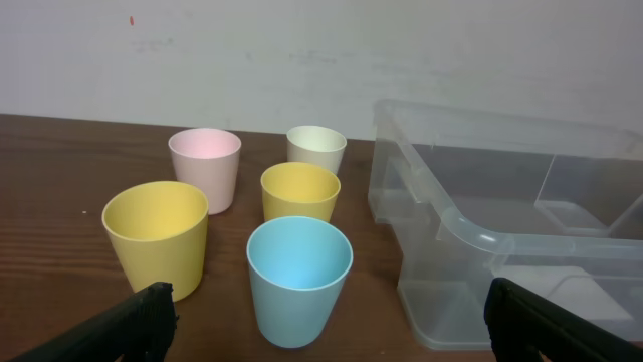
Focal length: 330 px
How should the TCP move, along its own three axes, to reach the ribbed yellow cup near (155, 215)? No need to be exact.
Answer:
Go 15 centimeters left, 8 centimeters down and 18 centimeters forward.
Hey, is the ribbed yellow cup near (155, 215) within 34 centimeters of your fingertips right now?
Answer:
Yep.
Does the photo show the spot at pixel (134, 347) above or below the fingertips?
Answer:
The spot at pixel (134, 347) appears below the fingertips in the photo.
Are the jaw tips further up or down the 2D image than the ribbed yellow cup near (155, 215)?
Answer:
The jaw tips are further down in the 2D image.
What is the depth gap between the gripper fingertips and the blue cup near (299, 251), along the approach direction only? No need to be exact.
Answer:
15 centimeters along the approach axis.
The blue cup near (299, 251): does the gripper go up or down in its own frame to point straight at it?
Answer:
In the gripper's own frame, pointing straight at the blue cup near (299, 251) requires the gripper to move down.
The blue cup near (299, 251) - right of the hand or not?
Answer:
Nope.
